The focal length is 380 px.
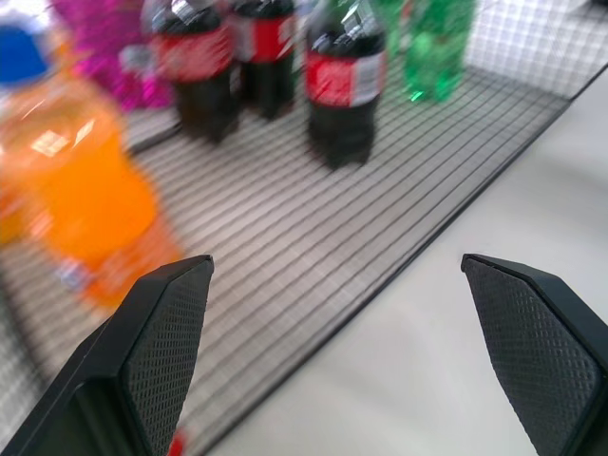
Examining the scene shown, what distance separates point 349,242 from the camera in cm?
26.6

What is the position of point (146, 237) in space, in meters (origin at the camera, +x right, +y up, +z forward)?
(-0.083, -0.004, 0.201)

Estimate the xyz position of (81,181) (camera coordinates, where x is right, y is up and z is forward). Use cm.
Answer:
(-9.8, 2.1, 16.5)

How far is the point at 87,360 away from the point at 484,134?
1.202 feet

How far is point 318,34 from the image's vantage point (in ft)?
0.80

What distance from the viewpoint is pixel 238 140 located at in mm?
352

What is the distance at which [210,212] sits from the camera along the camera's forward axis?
292 mm

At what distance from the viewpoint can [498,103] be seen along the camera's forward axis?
38.1 cm

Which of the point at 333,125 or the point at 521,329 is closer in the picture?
the point at 521,329

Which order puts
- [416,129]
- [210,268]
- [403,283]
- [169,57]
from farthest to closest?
[416,129] → [169,57] → [403,283] → [210,268]

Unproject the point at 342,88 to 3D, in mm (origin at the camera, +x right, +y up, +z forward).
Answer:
(27, 96, 256)

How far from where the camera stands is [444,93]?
0.38 metres

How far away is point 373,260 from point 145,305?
199 mm

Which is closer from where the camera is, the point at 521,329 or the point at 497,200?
the point at 521,329

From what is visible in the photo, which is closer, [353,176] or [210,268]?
[210,268]

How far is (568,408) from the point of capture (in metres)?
0.06

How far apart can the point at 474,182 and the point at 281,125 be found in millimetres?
182

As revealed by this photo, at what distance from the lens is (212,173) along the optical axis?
323mm

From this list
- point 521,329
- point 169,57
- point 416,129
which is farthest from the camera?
point 416,129

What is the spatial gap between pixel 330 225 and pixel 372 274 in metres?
0.05

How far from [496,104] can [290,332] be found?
1.048 ft

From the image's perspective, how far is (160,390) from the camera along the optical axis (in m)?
0.07
